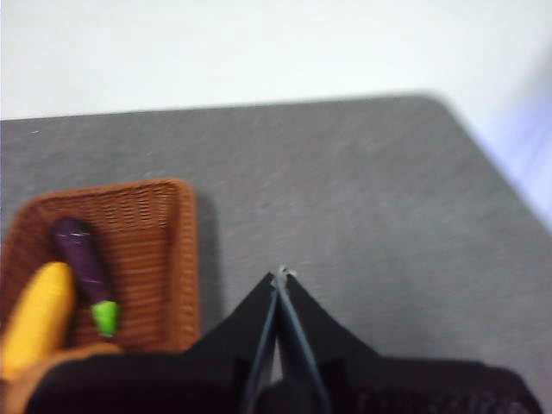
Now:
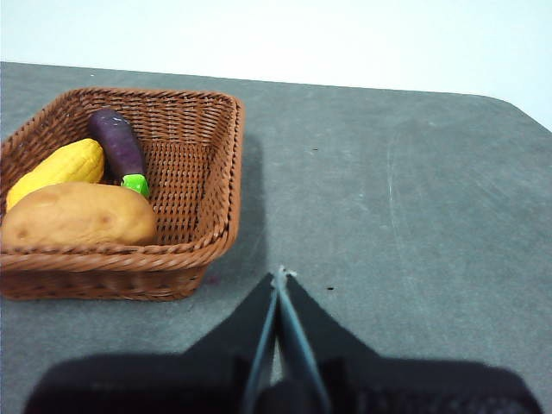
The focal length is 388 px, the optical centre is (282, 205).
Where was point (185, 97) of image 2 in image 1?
[136, 189]
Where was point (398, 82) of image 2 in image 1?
[338, 92]
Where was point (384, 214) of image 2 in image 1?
[327, 281]
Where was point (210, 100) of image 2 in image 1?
[159, 188]
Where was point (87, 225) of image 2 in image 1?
hidden
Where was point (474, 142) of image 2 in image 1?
[408, 168]
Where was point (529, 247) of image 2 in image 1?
[445, 299]
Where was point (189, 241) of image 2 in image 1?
hidden
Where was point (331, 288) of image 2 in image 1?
hidden
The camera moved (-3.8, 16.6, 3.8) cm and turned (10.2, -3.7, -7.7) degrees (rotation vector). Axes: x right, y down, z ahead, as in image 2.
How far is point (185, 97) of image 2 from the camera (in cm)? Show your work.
Match in image 1: (136, 189)
Lens distortion: small
With the camera's turn undone = (136, 189) rotated by (-10.2, 3.7, 7.7) degrees = (162, 240)
Shift in y = 240 - 97 = 143 px
Pixels from centre = 240 - 205 = 35 px
Depth = (focal length * move down - pixels from centre * move ahead) / shift = (388 * 16.6 - 35 * 3.8) / 143 = (6440.8 - 133) / 143 = 6307.8 / 143 = 44.1 cm
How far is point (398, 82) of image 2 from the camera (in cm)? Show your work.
Match in image 1: (338, 92)
Lens distortion: small
With the camera's turn undone = (338, 92) rotated by (-10.2, 3.7, 7.7) degrees = (371, 173)
Shift in y = 173 - 82 = 91 px
Pixels from centre = 173 - 205 = -32 px
Depth = (focal length * move down - pixels from centre * move ahead) / shift = (388 * 16.6 - (-32) * 3.8) / 91 = (6440.8 - (-121.6)) / 91 = 6562.4 / 91 = 72.1 cm
